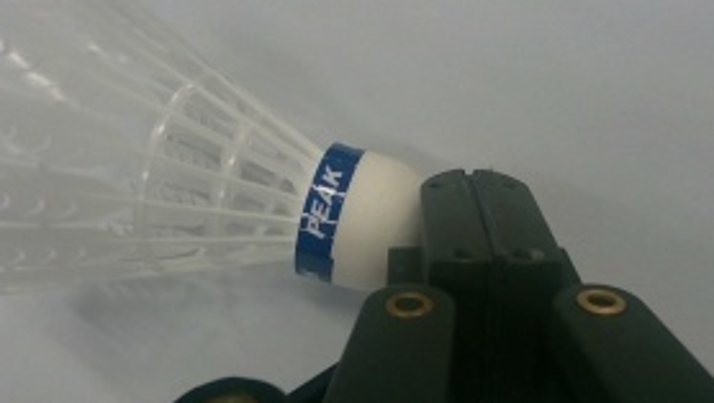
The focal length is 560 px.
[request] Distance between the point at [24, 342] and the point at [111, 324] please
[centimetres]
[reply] 2.1 centimetres
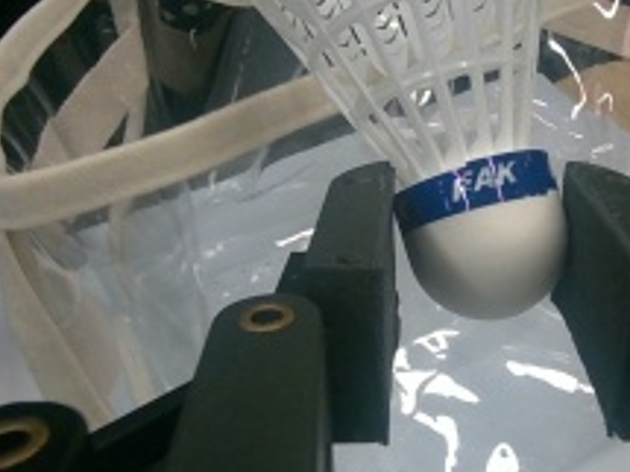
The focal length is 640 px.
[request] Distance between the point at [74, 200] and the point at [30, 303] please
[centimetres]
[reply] 2.5 centimetres
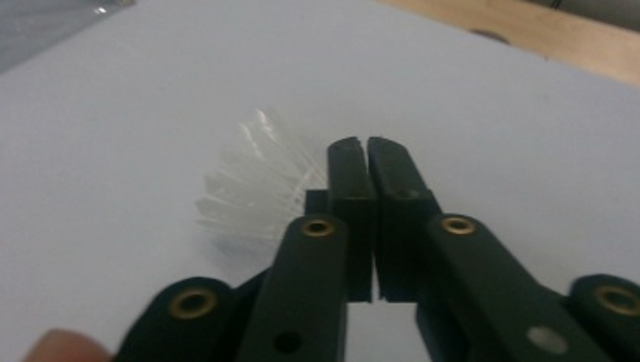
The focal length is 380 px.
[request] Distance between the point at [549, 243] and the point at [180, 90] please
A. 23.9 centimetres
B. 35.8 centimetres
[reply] A
